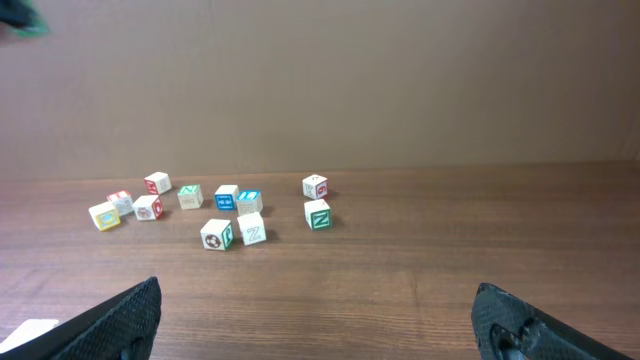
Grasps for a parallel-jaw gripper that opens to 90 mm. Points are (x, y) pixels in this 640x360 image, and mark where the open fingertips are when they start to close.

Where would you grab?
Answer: [[299, 223], [335, 215]]

